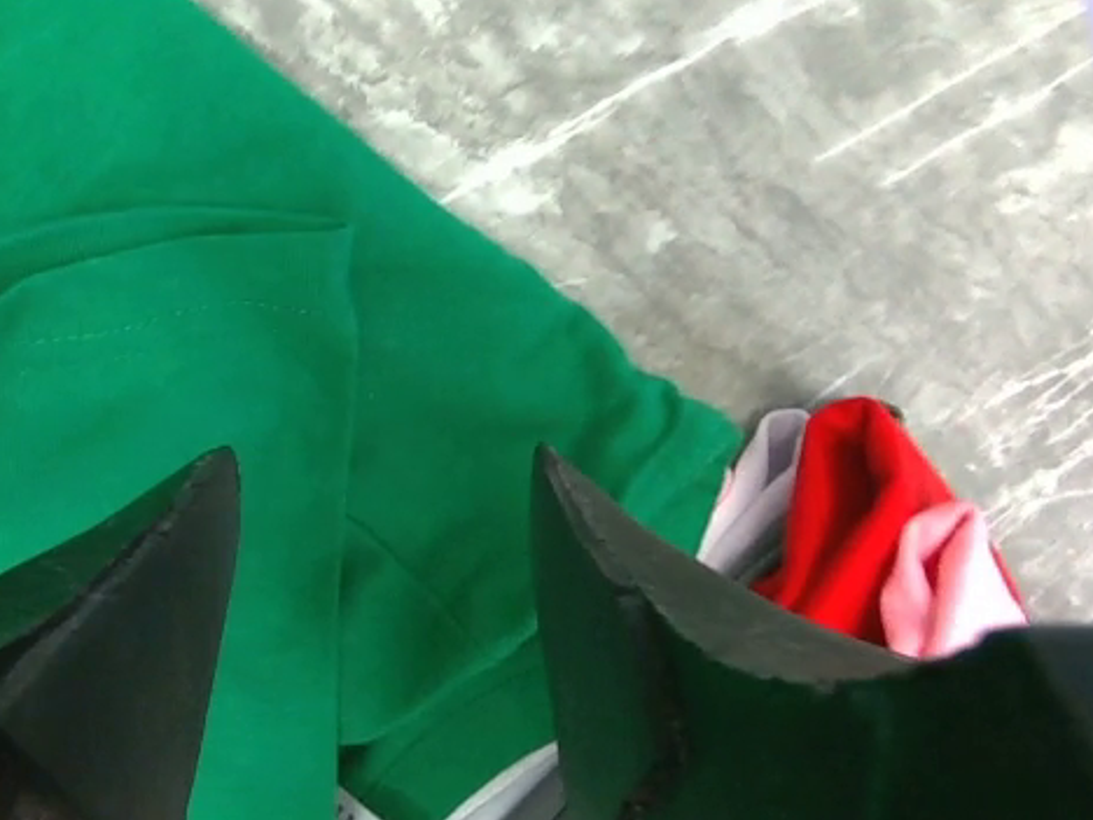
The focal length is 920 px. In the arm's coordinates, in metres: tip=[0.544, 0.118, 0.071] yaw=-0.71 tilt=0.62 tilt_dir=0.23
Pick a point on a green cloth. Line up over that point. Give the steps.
Green cloth: at (3, 239)
Spot straight below the gripper: (310, 379)
Offset right in the picture ≈ -0.052 m
Offset up in the picture ≈ 0.033 m
Picture right, in the arm's axes = (cos(yaw), sin(yaw)) = (cos(-0.71), sin(-0.71)) = (0.758, -0.652)
Picture up, in the arm's axes = (-sin(yaw), cos(yaw)) = (0.652, 0.758)
Move = offset right × picture right + offset up × picture up = -0.052 × (0.758, -0.652) + 0.033 × (0.652, 0.758) = (-0.018, 0.059) m
New position = tip + move = (0.544, 0.118) + (-0.018, 0.059) = (0.526, 0.177) m
Length of the move = √((-0.018)² + 0.059²) = 0.062 m
Lined up before the move (within 0.02 m)? 0.062 ≥ 0.02, so no
